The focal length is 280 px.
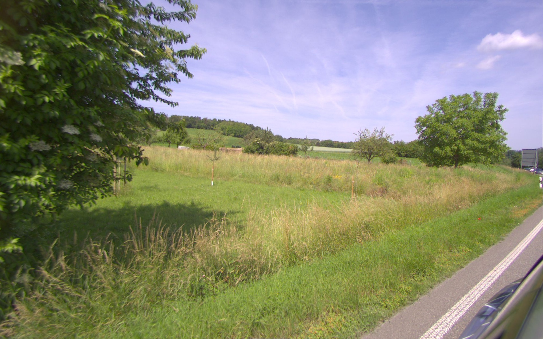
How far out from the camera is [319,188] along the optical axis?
16349 millimetres

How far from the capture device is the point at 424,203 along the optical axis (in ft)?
30.0

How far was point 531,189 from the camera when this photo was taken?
1768cm

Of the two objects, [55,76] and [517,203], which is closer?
[55,76]

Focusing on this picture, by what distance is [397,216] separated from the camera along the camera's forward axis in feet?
27.1

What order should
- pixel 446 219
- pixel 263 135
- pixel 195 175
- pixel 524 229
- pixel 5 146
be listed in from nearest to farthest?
pixel 5 146 < pixel 524 229 < pixel 446 219 < pixel 195 175 < pixel 263 135

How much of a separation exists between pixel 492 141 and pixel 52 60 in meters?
40.4

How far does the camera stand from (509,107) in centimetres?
3164

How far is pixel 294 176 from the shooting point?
18059mm

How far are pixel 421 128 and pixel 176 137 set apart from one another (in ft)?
146

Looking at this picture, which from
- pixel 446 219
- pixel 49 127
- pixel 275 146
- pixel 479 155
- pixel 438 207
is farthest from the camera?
pixel 275 146

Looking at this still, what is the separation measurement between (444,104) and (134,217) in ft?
113

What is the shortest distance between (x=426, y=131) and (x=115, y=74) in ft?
125

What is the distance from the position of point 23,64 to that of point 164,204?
9.38 metres

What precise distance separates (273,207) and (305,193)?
3.94 meters

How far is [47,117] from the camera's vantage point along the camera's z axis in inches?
118

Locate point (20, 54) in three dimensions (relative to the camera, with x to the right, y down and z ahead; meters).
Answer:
(-2.10, -0.92, 2.39)

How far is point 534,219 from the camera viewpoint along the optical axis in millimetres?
8305

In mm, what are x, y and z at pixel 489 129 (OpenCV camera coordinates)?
(25624, -4055, 32517)

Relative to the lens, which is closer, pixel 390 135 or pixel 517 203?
pixel 517 203

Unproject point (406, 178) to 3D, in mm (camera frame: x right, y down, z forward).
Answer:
(9007, 799, 18217)

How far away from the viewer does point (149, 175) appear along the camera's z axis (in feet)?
67.6

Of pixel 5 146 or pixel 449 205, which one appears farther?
pixel 449 205
